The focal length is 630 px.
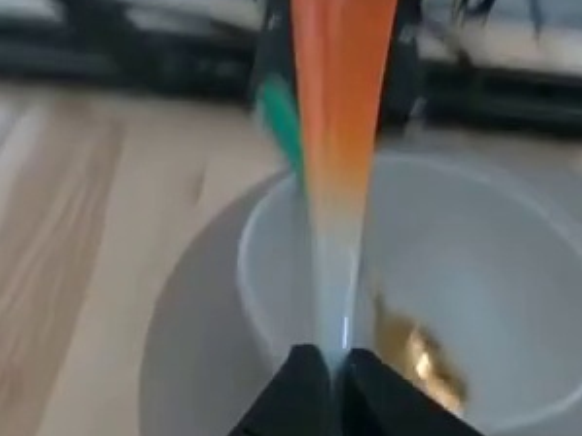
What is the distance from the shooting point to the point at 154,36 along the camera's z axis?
493mm

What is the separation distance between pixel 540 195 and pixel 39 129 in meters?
0.35

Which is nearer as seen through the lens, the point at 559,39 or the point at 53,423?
the point at 53,423

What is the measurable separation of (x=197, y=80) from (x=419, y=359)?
275mm

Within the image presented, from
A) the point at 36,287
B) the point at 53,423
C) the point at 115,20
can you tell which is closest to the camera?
the point at 53,423

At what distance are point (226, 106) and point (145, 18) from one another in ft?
0.45

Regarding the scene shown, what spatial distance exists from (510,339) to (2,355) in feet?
0.82

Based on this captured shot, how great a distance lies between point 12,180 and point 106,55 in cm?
12.1

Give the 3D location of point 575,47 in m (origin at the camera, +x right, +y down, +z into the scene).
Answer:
(0.261, -0.156, 0.605)

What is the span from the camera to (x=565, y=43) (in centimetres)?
61.2

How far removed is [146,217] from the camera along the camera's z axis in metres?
0.39

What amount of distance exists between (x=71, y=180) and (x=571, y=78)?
39.6 cm

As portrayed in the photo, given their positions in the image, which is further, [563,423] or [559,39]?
[559,39]

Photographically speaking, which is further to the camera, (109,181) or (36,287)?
(109,181)

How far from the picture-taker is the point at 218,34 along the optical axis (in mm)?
533

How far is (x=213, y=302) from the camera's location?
0.34 m

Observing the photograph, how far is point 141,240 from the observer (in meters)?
0.37

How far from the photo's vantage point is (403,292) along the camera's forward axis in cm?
33.7

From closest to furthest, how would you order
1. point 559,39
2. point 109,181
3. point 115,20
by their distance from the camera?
point 109,181 → point 115,20 → point 559,39

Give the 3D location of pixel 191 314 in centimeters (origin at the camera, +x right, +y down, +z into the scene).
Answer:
(-5.2, 5.0, 32.9)

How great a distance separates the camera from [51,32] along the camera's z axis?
520 mm

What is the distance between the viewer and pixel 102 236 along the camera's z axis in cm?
36.9

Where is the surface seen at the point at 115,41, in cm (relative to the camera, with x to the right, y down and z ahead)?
(-12.4, -12.4, 45.8)
